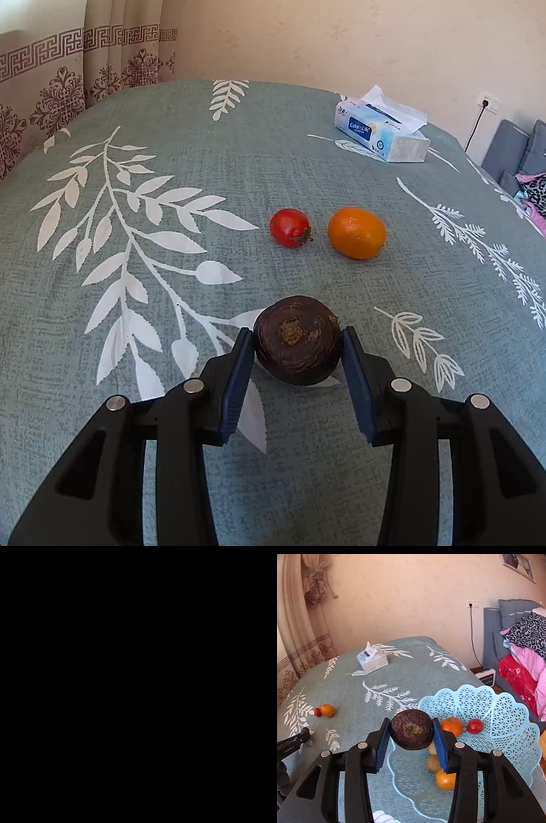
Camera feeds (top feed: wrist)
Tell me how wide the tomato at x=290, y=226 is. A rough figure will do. Approx. 3 cm.
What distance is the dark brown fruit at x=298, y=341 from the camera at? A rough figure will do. Approx. 11 cm.
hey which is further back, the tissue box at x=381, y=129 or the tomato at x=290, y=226 The tissue box.
